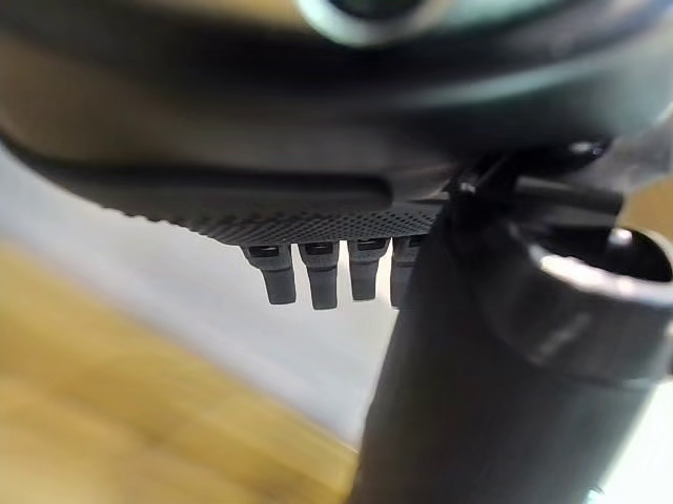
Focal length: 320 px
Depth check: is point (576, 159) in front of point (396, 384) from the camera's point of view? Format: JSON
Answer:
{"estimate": true}
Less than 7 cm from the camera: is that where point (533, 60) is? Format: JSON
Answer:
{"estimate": true}
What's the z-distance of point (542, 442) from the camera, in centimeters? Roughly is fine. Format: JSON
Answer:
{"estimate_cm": 7}
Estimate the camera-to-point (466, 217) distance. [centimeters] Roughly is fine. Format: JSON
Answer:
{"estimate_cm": 6}
